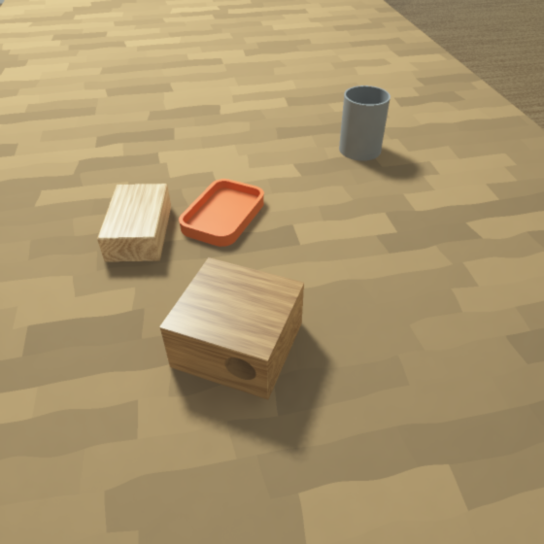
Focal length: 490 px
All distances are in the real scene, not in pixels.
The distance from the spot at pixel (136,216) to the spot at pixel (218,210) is 8 centimeters.
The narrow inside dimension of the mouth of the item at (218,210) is 5 centimeters.
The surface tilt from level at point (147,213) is 0 degrees.
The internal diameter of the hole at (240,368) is 2 centimeters.
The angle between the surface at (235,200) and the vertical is 90 degrees.
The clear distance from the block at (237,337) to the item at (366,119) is 23 centimeters.
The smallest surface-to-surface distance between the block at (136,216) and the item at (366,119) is 19 centimeters.
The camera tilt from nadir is 46 degrees.
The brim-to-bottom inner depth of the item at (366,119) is 6 centimeters.
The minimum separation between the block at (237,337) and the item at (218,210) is 6 centimeters.
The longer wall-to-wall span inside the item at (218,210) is 7 centimeters.
